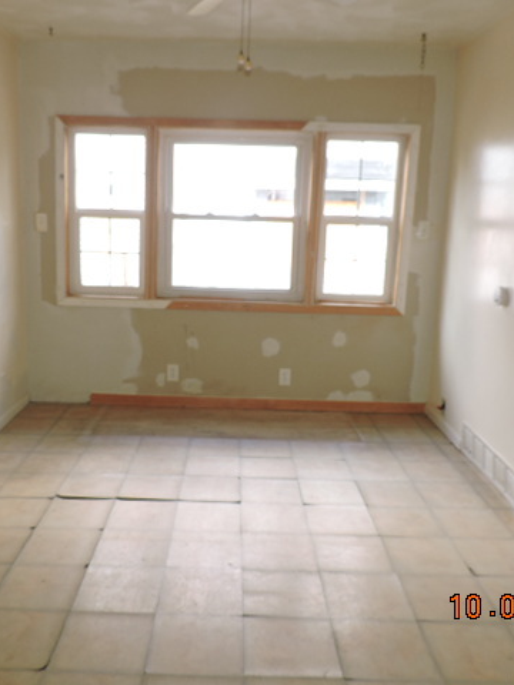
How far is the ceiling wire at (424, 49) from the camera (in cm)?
382.0
